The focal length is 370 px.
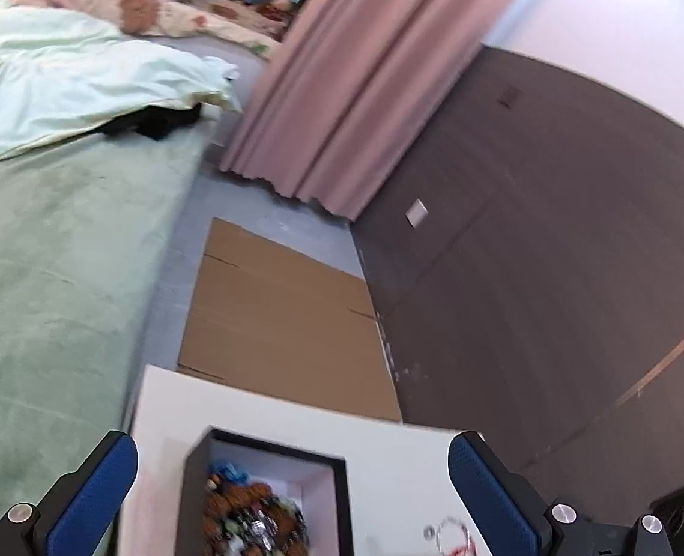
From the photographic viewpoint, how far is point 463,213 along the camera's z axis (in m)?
1.23

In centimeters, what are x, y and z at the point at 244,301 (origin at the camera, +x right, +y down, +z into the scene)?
(-29.1, 6.9, 107.7)

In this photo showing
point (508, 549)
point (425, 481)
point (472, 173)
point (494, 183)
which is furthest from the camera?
point (472, 173)

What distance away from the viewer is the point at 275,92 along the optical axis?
135.2cm

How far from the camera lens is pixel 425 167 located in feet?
4.99

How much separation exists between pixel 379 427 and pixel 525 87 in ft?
4.35

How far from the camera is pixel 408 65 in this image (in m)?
1.36

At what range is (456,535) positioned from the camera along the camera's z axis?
0.32 metres

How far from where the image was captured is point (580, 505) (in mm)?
535

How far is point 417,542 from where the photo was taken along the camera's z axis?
287 millimetres

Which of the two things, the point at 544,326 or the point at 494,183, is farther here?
the point at 494,183

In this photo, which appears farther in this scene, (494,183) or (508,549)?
(494,183)

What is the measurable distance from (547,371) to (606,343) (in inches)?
6.50

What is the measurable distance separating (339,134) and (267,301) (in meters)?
0.82

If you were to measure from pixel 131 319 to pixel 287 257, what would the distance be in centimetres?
109.3

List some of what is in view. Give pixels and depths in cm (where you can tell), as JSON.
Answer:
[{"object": "black box", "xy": [346, 533], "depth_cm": 20.4}, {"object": "white tabletop", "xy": [397, 485], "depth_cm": 32.8}, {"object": "small silver ring", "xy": [430, 533]}]

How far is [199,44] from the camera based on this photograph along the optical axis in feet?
4.07

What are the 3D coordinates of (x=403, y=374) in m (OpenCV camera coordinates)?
(0.208, 0.310, 1.176)
